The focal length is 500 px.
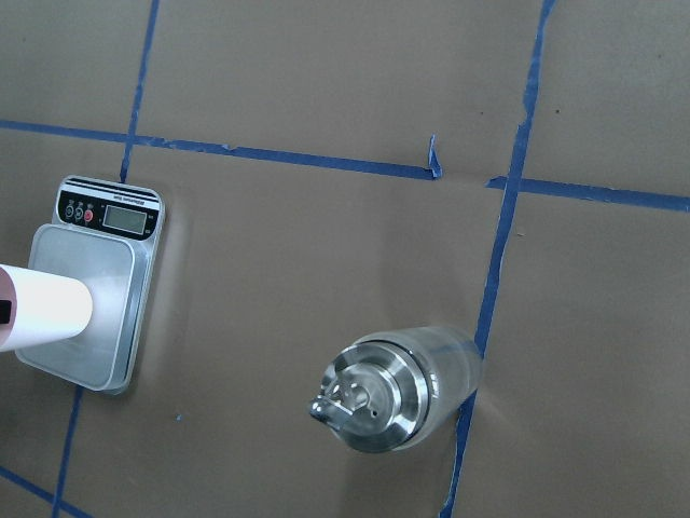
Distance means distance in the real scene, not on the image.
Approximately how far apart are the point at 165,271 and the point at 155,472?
0.195 meters

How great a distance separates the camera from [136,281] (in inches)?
18.66

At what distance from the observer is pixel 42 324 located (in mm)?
435

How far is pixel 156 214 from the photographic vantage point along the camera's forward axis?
48.1 cm

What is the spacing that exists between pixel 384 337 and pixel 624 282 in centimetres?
19.5

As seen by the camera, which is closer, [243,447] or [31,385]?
[243,447]

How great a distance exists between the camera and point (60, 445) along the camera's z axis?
20.95 inches

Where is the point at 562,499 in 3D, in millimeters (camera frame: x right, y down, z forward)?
(152, 170, 350)

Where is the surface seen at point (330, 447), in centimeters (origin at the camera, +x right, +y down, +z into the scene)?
(-1.3, 15.9, 41.8)

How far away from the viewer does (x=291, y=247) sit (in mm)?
447

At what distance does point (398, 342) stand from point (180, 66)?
0.402m

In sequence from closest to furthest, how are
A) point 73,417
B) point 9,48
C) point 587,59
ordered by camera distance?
point 587,59 < point 73,417 < point 9,48

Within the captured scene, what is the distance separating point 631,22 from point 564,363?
9.81 inches

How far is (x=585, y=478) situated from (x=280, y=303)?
0.271 metres

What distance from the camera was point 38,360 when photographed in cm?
50.8

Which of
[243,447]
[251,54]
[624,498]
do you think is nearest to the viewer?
[624,498]

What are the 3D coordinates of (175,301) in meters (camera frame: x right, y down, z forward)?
(-0.168, 0.044, 0.490)

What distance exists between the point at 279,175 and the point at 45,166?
0.311 meters

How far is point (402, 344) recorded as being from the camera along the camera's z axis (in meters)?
0.253

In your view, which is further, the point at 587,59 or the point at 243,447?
the point at 243,447

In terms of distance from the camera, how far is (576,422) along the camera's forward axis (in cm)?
35.0

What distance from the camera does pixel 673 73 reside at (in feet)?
1.128

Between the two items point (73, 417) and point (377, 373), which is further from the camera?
point (73, 417)
